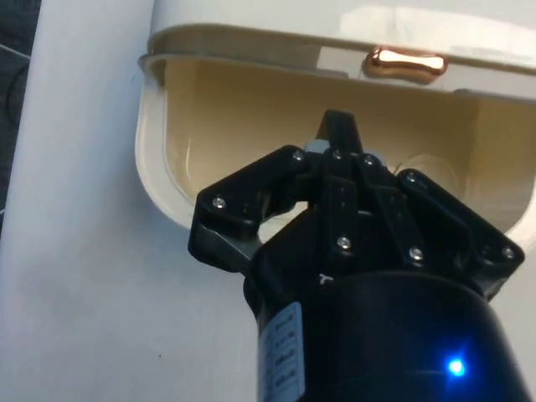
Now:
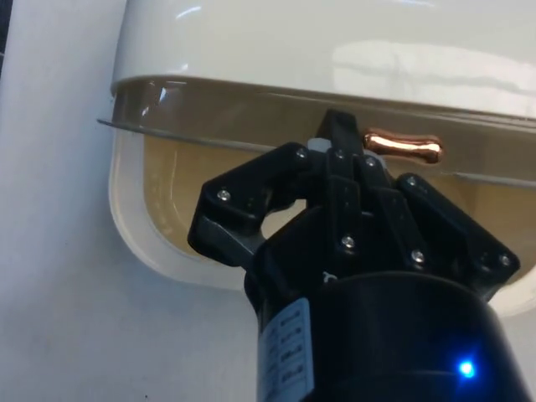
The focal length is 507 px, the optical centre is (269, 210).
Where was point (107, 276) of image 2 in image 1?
[127, 240]
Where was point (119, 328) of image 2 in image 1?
[137, 289]
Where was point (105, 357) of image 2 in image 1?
[124, 315]
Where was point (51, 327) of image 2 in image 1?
[74, 287]
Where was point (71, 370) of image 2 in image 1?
[92, 327]
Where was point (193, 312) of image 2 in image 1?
[206, 275]
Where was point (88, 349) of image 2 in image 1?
[108, 308]
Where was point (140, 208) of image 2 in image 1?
[163, 165]
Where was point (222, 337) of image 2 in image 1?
[233, 299]
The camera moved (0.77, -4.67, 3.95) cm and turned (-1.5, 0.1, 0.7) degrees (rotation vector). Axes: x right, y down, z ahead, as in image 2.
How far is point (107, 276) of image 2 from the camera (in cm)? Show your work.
In image 1: (127, 240)
Lens distortion: small
Without the rotation = (127, 240) rotated by (1.5, -0.1, -0.7) degrees = (127, 228)
Disparity in y = 228 − 276 = -48 px
Pixels from centre = 228 − 210 = 18 px
Depth = (focal length × move down − pixels from centre × move ahead) ÷ disparity = (507 × (-4.67) − 18 × 3.95) ÷ (-48) = (-2367.69 − 71.1) ÷ (-48) = -2438.79 ÷ (-48) = 50.8 cm
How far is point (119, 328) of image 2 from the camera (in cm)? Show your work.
In image 1: (137, 289)
Lens distortion: small
Without the rotation = (137, 289) rotated by (1.5, -0.1, -0.7) degrees = (137, 277)
Disparity in y = 277 − 328 = -51 px
Pixels from centre = 277 − 210 = 67 px
Depth = (focal length × move down − pixels from centre × move ahead) ÷ disparity = (507 × (-4.67) − 67 × 3.95) ÷ (-51) = (-2367.69 − 264.65) ÷ (-51) = -2632.34 ÷ (-51) = 51.6 cm
